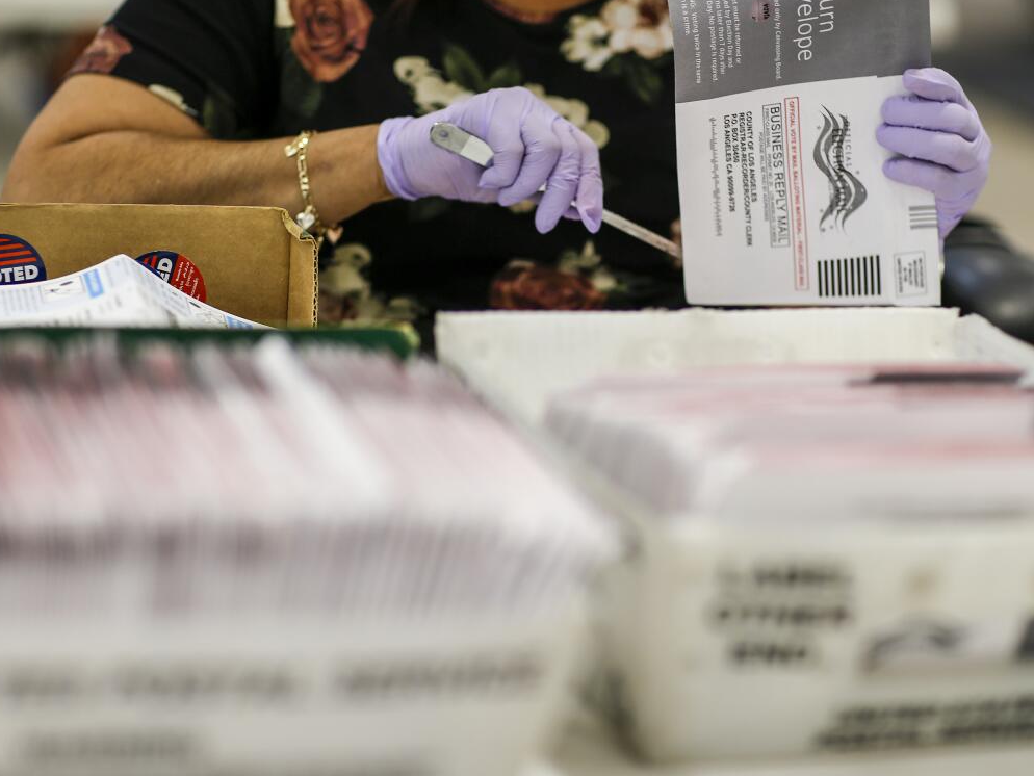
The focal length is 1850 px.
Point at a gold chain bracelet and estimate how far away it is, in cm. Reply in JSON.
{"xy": [305, 187], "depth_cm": 131.6}
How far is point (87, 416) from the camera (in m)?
0.773
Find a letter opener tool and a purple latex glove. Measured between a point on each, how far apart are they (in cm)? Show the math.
Letter opener tool: at (484, 160), depth ≈ 122.0 cm
Purple latex glove: at (514, 158), depth ≈ 123.6 cm
Offset across the image ≈ 2.0 cm
Depth offset = 123.6 − 122.0 = 1.6 cm
Distance = √(offset across the image² + depth offset²) = √(2.0² + 1.6²) = 2.6 cm
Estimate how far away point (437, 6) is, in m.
1.410
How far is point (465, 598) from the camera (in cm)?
74.1
